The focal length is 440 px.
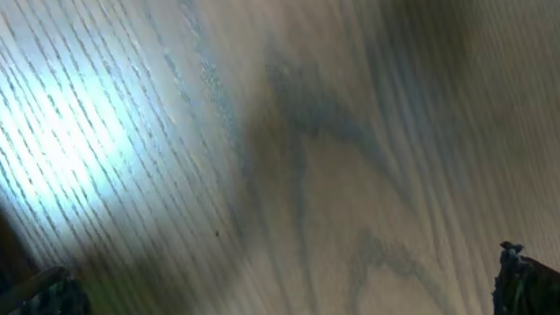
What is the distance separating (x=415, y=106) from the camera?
0.783ft

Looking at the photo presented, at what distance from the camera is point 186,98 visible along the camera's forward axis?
22.0 cm

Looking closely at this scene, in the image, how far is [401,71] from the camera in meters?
0.234

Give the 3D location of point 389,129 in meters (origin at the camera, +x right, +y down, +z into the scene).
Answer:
(0.060, -0.015, 0.239)

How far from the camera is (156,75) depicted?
0.708 feet

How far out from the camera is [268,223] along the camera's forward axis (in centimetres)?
23.8

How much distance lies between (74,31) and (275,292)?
0.550 feet

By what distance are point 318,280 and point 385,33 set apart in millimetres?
139

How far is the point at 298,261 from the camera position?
0.801 feet

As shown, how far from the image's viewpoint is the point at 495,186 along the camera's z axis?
0.255 meters

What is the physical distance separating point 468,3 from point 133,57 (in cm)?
17.8

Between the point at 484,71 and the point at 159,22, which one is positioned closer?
the point at 159,22

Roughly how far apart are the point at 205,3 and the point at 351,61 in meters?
0.080

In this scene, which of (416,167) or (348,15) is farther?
(416,167)

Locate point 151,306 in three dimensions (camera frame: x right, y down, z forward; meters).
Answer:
(-0.067, 0.078, 0.236)

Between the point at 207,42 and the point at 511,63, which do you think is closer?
the point at 207,42

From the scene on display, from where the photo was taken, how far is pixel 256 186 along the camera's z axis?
233mm

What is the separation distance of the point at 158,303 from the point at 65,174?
0.268ft

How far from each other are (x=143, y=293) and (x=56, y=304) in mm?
153

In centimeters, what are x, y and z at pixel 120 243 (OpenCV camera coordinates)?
(-8.1, 4.3, 22.8)

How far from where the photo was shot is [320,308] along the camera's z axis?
25.1cm
